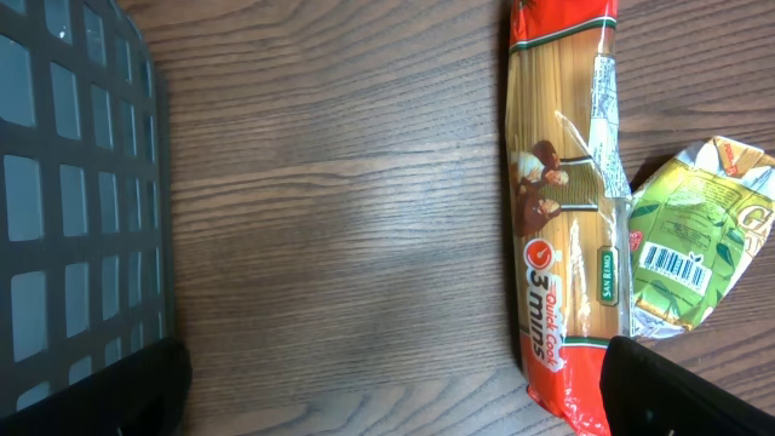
sideways move to the pasta packet at x=569, y=183: Right: 4.1 inches.
forward reach from the gripper tips to the green snack packet at x=700, y=217: 5.5 inches.
the green snack packet at x=700, y=217 left/right of gripper: Right.
the pasta packet at x=569, y=183 camera distance: 8.8 inches.
